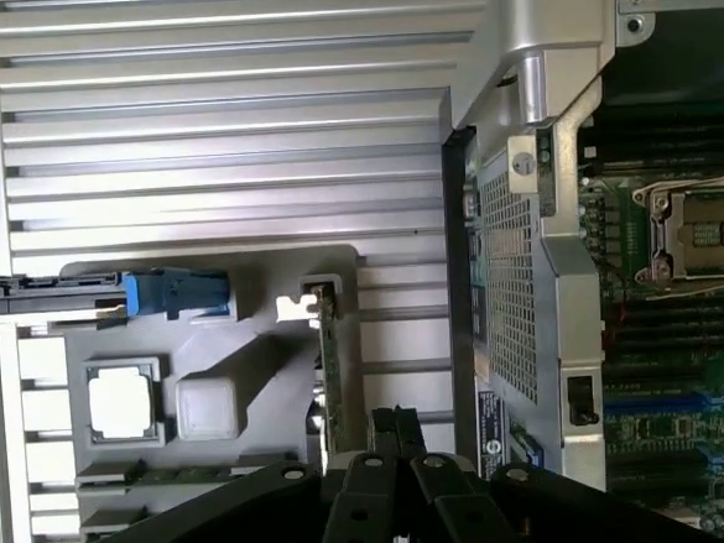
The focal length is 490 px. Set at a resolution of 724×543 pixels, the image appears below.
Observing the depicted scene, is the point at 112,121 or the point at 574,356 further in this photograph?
the point at 112,121

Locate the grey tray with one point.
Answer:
(260,356)

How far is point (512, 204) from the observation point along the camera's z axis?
239 millimetres

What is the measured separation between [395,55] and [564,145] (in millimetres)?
193

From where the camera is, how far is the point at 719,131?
13.21 inches

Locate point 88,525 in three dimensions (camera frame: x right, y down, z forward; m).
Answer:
(-0.192, 0.178, 0.331)

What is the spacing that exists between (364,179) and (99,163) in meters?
0.198

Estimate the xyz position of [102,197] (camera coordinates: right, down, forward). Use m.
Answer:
(-0.194, -0.055, 0.361)

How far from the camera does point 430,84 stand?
355mm

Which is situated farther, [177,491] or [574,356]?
[177,491]

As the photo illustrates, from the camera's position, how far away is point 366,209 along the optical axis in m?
0.357

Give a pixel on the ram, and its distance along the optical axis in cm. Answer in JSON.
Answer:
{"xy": [166, 475], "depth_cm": 34.0}

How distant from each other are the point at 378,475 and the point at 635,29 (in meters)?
0.194

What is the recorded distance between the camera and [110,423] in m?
0.338

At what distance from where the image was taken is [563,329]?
189 millimetres

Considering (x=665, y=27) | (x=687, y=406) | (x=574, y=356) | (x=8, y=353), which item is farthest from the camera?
(x=8, y=353)

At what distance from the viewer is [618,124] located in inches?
13.21

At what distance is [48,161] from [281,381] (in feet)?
0.784

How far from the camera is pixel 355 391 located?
1.162 feet
